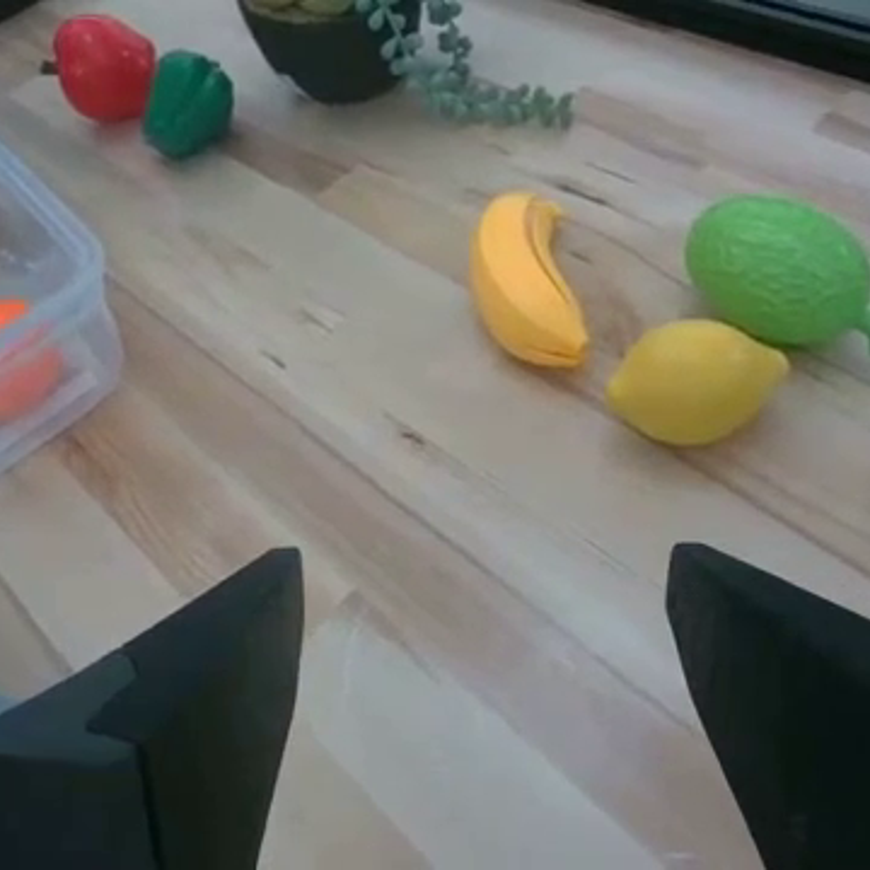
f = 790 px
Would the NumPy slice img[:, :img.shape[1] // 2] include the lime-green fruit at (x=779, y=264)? no
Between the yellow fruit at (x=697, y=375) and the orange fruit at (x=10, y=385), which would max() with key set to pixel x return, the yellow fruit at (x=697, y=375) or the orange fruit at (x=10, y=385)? the yellow fruit
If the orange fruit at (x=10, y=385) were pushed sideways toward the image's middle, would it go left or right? right
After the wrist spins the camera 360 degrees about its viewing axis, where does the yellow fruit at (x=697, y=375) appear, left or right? right
